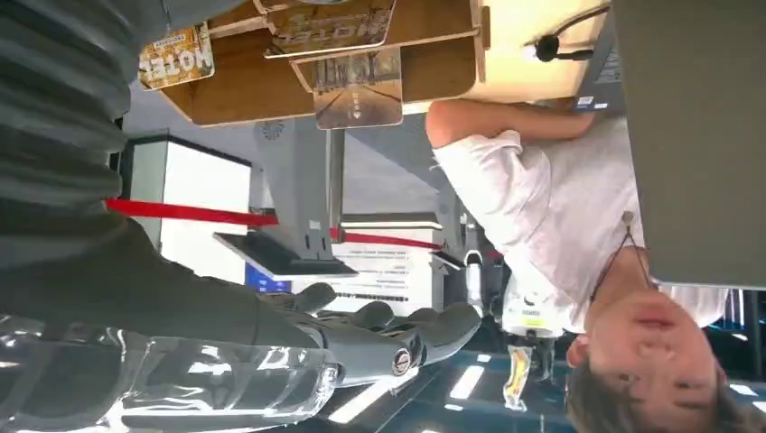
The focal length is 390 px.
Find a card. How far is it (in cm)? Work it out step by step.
Position in the image: (358, 78)
Edge pixels: (313, 93), (401, 85)
Apparent span = √((401 − 313)² + (93 − 85)²) = 88 px
Actual span ≈ 5.1 cm
Depth = focal length × actual span / apparent span = 390 × 5.1 / 88 = 22.6 cm
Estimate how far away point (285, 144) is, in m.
1.357
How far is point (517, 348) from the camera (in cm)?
191.2
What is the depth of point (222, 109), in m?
0.252
